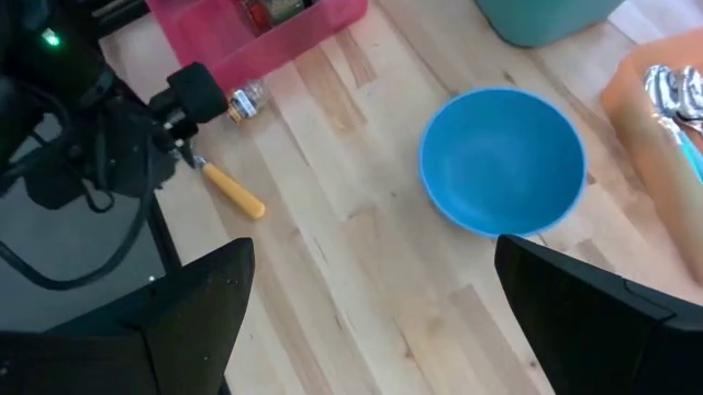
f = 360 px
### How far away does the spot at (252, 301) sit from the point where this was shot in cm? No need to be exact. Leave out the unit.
39

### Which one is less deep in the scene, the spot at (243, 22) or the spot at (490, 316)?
spot at (490, 316)

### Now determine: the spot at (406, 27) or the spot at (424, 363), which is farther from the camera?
spot at (406, 27)

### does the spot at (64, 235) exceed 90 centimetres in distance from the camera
no

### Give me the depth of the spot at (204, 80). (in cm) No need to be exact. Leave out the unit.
34

